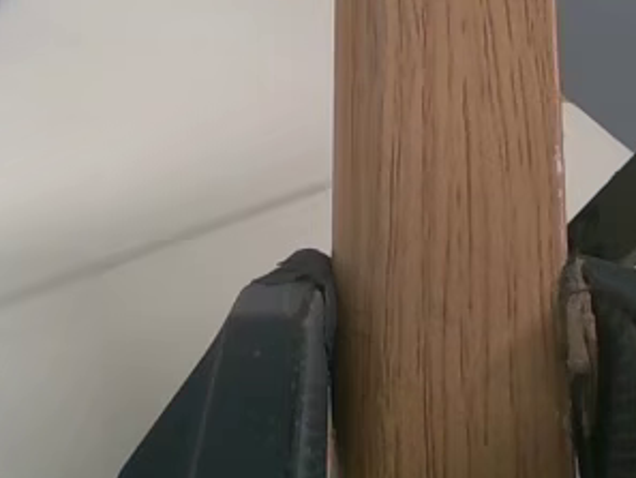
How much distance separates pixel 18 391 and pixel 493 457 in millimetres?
208

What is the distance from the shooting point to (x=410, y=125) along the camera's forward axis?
0.316 feet

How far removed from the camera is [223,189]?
0.375 metres

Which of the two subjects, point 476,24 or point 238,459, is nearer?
point 238,459

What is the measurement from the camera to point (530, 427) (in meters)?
0.086

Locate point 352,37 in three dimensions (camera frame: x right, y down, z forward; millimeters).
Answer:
(4, -26, 108)

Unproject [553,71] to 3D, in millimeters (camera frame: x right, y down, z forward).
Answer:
(28, -20, 101)

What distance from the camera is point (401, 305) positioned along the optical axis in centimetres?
9.0

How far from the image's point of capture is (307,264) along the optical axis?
0.348 ft

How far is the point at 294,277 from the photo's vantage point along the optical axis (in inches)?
3.86

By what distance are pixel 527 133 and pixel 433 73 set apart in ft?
0.043

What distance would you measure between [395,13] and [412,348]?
40mm

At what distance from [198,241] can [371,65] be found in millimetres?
251

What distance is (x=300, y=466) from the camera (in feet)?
0.221

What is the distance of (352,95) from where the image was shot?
0.345ft

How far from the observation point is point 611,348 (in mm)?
83

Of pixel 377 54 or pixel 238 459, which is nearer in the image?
pixel 238 459

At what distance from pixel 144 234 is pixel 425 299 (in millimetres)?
257

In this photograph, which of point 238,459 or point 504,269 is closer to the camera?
point 238,459

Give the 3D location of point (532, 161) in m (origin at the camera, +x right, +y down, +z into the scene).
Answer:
(0.024, -0.009, 0.095)
